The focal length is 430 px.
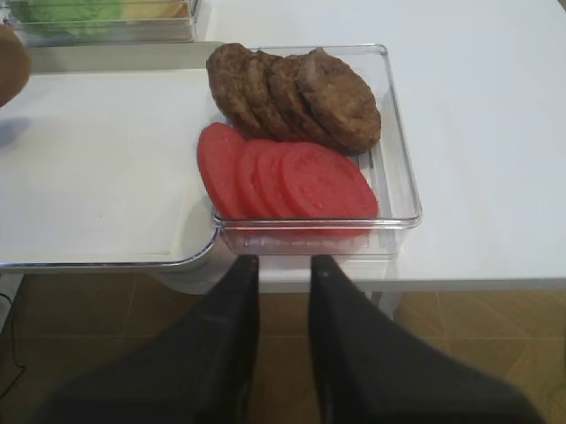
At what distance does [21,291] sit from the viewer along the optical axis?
1167 mm

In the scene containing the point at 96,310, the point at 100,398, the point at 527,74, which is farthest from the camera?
the point at 96,310

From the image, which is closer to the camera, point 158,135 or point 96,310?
point 158,135

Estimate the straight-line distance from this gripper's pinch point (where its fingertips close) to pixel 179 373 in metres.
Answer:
0.062

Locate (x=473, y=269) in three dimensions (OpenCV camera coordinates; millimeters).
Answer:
(130, 49, 301)

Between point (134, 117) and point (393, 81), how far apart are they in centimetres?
23.8

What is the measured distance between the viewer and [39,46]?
0.434 metres

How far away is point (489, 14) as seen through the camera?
1.593ft

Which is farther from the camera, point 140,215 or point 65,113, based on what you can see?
point 65,113

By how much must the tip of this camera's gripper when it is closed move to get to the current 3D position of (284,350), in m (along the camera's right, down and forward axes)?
(-0.003, 0.326, 0.906)

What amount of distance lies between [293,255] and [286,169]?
62 millimetres

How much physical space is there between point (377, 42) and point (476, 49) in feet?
0.330

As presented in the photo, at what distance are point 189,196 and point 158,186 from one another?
0.029 metres

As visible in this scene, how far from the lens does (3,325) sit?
1.099 metres

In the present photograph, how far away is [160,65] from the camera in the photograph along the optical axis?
0.439 meters

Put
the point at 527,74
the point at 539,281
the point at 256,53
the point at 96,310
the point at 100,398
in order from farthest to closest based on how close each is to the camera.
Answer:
the point at 96,310
the point at 527,74
the point at 256,53
the point at 539,281
the point at 100,398

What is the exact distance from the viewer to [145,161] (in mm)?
368

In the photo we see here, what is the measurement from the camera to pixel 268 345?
103.1 centimetres

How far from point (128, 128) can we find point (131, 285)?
2.824 feet

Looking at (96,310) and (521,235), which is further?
(96,310)

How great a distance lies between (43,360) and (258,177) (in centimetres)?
101.6

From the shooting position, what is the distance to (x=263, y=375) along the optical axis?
3.252 ft

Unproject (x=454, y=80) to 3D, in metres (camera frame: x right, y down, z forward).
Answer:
(0.163, -0.114, 0.421)

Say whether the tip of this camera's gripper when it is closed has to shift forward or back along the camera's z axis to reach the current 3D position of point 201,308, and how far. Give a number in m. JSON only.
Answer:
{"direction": "back", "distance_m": 0.034}

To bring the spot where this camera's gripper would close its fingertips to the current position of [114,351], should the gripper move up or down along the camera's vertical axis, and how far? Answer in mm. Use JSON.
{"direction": "down", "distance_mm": 334}

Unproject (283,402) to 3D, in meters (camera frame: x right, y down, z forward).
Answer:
(-0.005, 0.450, 0.960)

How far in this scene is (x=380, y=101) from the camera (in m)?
0.380
